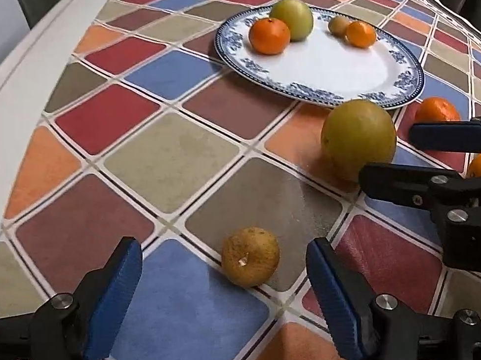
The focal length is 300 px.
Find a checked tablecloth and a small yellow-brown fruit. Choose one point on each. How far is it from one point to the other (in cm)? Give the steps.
Checked tablecloth: pixel (173, 149), depth: about 20.1 cm
Small yellow-brown fruit: pixel (250, 256), depth: about 12.7 cm
Difference in the image plane: about 6.7 cm
Depth difference = 20.1 - 12.7 = 7.4 cm
Distance = sqrt(difference in the image plane^2 + depth difference^2) = sqrt(6.7^2 + 7.4^2) = 10.0 cm
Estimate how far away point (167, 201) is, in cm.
17.3
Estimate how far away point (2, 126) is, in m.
0.223
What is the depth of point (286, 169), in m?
0.188
